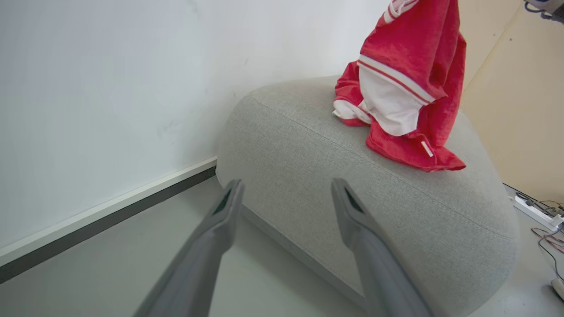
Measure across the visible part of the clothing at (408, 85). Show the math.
Real span ~ 20.3 cm
Endpoints: (336, 85), (462, 85)
Span in the image = 462 - 336 = 126 px
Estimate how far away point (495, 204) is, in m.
0.311
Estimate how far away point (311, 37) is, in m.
0.736
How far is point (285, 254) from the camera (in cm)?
53.3
